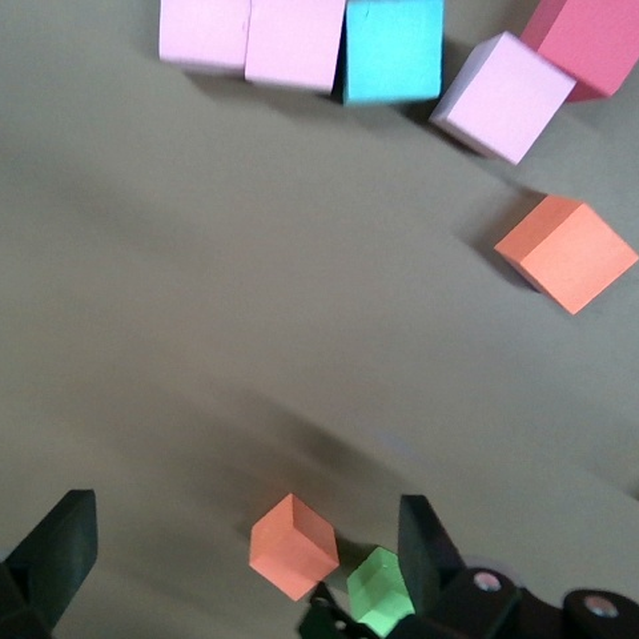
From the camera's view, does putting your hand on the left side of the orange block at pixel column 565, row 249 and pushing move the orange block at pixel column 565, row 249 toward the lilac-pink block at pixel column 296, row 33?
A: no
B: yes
A
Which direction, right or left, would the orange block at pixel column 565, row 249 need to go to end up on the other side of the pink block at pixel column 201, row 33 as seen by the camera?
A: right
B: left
B
